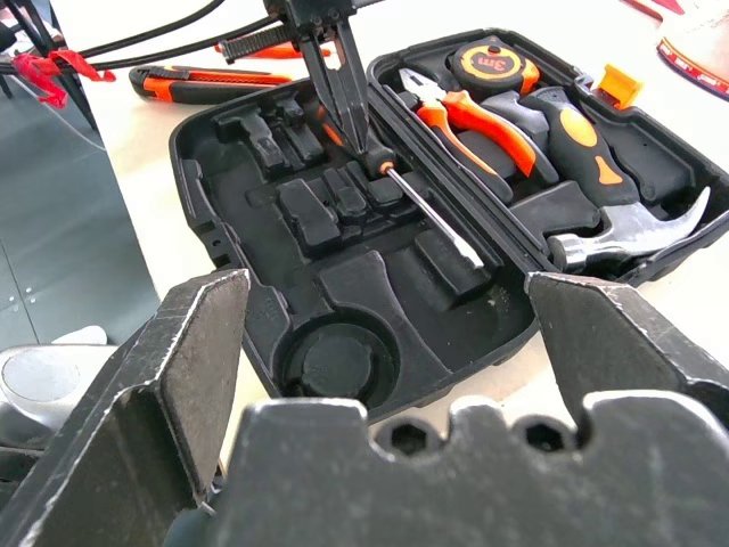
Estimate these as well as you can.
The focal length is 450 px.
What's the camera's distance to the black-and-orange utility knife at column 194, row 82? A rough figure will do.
roughly 34 centimetres
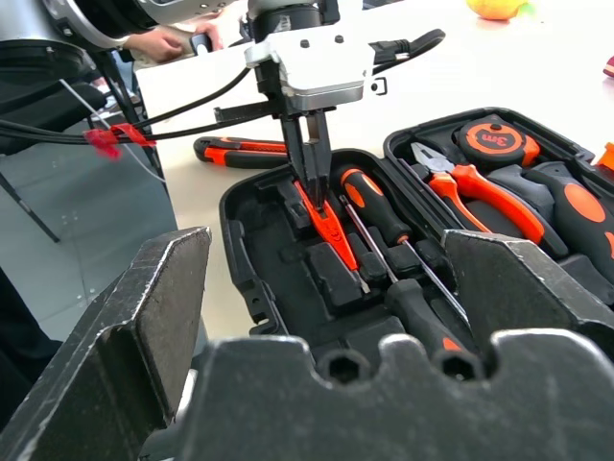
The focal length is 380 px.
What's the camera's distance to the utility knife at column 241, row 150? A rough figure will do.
roughly 37 centimetres
